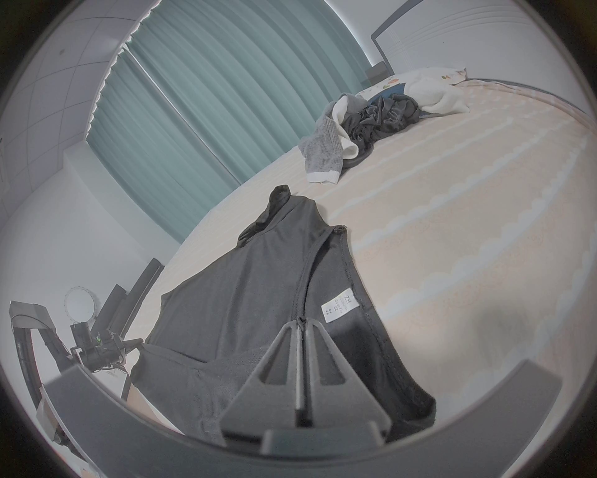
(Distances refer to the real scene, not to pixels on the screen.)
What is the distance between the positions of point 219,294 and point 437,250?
30.9cm

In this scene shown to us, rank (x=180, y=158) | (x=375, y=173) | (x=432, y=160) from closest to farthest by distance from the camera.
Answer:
(x=432, y=160) < (x=375, y=173) < (x=180, y=158)

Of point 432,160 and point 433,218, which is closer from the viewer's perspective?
point 433,218

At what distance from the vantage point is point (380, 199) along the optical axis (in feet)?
0.64

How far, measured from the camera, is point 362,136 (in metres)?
0.32

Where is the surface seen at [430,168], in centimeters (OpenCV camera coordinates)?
(18.2, -9.7, 17.3)

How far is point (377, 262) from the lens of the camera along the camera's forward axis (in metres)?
0.14

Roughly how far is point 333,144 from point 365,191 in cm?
13.6

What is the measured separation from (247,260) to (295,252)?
0.363ft

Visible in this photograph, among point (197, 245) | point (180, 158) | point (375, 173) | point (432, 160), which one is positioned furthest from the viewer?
point (180, 158)

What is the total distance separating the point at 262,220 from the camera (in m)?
0.33

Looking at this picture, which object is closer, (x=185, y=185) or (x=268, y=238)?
(x=268, y=238)

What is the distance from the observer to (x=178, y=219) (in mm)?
2029

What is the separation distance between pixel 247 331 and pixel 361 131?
0.44 metres

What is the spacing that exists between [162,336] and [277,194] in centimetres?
44.7

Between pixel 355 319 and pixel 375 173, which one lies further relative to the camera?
pixel 375 173

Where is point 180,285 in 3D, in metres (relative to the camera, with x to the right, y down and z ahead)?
(-0.363, 0.142, 0.420)

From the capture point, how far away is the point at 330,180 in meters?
0.30

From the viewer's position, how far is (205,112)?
1.16m

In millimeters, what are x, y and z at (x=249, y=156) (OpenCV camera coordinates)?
(-494, -836, 1483)

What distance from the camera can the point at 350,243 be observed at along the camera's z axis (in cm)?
17.6

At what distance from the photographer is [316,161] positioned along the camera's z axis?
0.34 m

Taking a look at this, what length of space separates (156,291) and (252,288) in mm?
885
